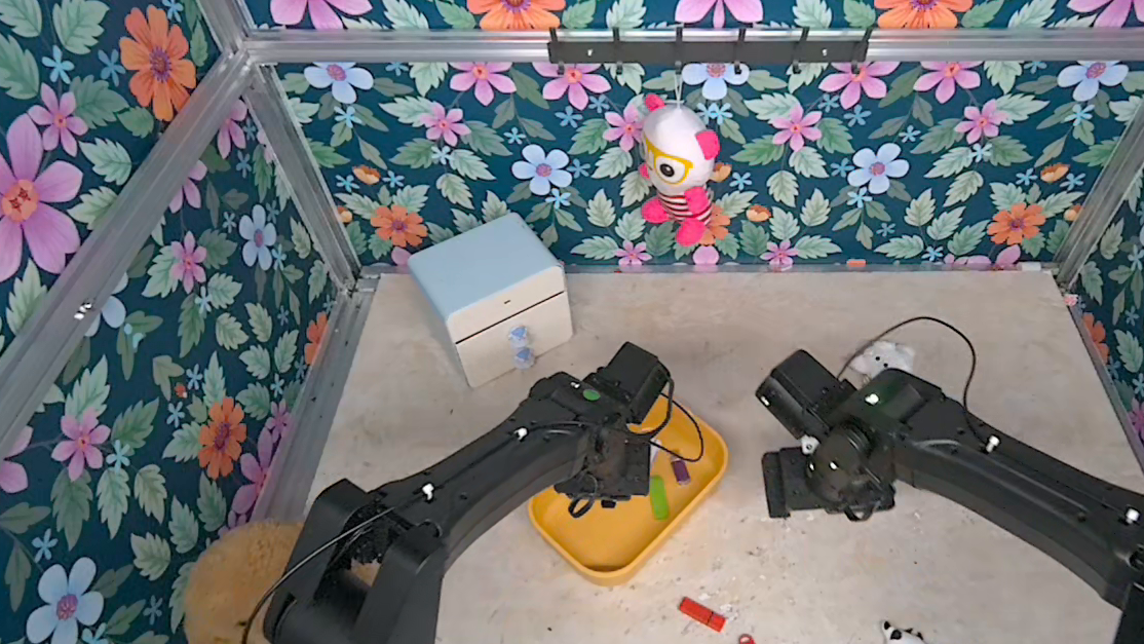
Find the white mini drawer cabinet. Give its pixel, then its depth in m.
(488, 279), 1.002 m
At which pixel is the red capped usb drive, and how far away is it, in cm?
(717, 622), 87.2 cm
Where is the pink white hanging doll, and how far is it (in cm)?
(682, 166), 99.0 cm
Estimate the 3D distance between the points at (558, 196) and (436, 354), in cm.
30.3
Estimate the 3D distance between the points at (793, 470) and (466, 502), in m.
0.366
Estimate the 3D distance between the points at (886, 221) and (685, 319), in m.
0.359
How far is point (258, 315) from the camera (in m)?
1.039
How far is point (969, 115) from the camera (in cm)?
105.7
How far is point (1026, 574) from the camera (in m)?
0.915
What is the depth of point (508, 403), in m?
1.074
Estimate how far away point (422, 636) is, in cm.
48.8
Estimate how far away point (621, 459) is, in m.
0.744
